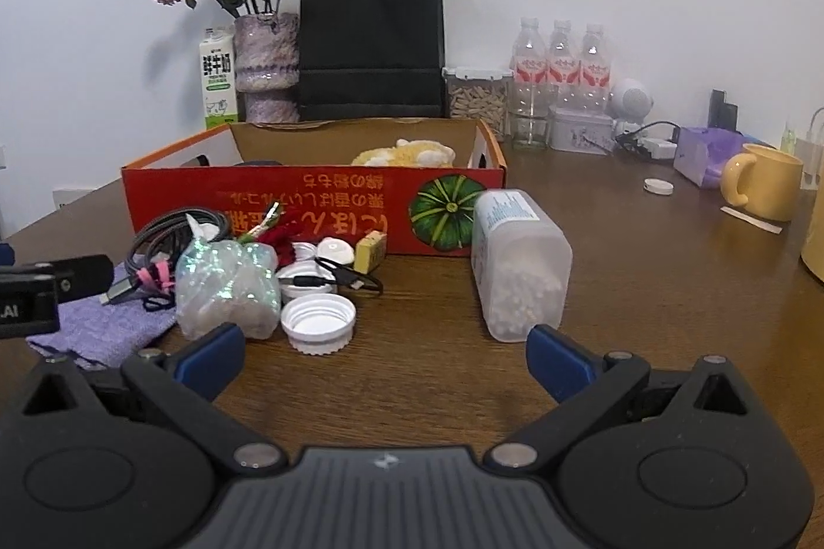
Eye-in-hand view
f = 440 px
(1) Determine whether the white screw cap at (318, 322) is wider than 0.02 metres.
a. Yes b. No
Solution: a
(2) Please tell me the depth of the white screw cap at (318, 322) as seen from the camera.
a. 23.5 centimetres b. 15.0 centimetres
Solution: a
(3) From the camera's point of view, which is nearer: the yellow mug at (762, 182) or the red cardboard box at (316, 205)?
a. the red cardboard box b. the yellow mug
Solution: a
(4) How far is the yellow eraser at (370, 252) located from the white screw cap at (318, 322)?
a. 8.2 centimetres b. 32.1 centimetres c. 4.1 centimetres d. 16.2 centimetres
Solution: a
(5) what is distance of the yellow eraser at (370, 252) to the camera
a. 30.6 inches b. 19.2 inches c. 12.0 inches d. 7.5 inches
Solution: c
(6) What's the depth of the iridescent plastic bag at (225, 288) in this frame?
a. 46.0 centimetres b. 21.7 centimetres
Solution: b
